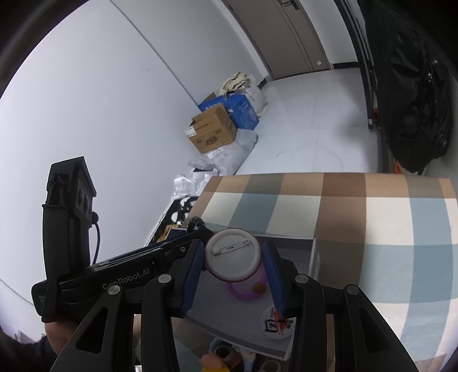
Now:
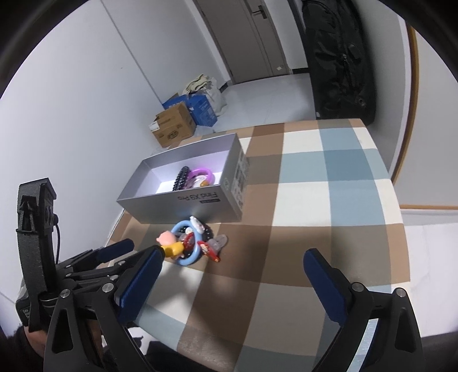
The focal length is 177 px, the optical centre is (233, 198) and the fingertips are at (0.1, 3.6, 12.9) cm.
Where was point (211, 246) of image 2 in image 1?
out of view
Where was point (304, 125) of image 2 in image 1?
[391, 184]
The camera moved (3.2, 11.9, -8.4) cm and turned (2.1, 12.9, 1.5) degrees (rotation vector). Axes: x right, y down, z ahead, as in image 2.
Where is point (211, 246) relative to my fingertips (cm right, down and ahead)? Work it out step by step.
Match in image 1: out of view, so can't triangulate
Depth by eye: about 17.6 cm
Right of the camera: about -2.3 cm
Down from the camera: about 4.9 cm
Offset = (right, down, depth) - fingertips = (-2.3, 4.9, 17.6) - (0.1, 3.6, 12.9) = (-2.4, 1.3, 4.7) cm
Is that point where the fingertips would close? no
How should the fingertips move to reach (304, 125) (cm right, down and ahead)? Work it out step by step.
Match in image 1: (391, 184)
Lens distortion: too large to triangulate
Depth by eye: about 28.5 cm
Right of the camera: about 13.0 cm
Down from the camera: about -13.5 cm
Offset = (right, down, depth) - fingertips = (13.0, -13.5, 28.5) - (0.1, 3.6, 12.9) = (12.9, -17.1, 15.6) cm
Is that point where the fingertips would close? no
